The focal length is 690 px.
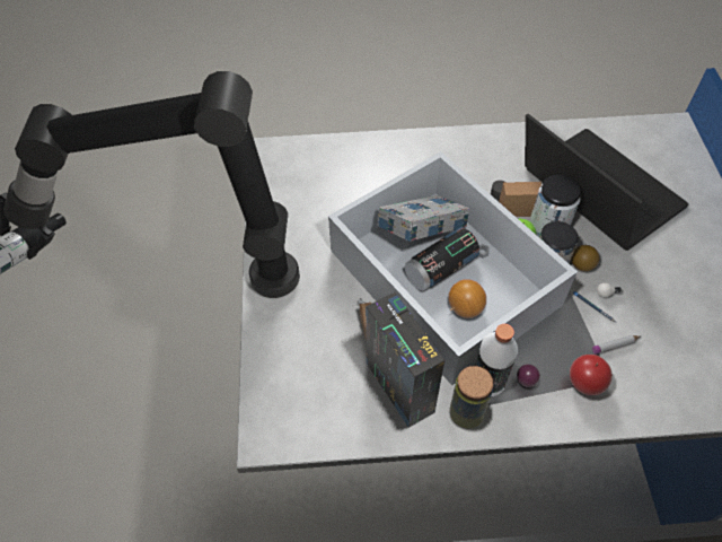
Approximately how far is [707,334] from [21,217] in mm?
1337

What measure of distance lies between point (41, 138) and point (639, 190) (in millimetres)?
1242

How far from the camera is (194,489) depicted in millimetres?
2114

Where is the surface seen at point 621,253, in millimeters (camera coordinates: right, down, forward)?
(561, -38, 1480)

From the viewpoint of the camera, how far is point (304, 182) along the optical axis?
1608 mm

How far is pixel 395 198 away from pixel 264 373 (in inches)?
18.42

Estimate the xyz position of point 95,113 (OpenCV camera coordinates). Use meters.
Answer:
(-0.434, -0.257, 1.120)

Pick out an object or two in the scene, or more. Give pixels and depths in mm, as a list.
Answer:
- laptop [599,188]: 1395 mm
- jar [442,259]: 1387 mm
- box [519,197]: 1484 mm
- marker [615,343]: 1336 mm

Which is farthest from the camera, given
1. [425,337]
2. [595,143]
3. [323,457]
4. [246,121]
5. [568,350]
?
[595,143]

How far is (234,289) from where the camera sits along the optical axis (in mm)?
2536

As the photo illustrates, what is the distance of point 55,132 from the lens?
113.4cm

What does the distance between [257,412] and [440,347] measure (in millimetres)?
361

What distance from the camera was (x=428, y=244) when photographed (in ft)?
4.91

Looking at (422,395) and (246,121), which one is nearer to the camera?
(246,121)

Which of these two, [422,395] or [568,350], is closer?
[422,395]

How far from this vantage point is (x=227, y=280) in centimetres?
255.9

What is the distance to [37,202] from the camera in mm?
1253

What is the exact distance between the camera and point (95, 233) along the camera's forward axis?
2.69 meters
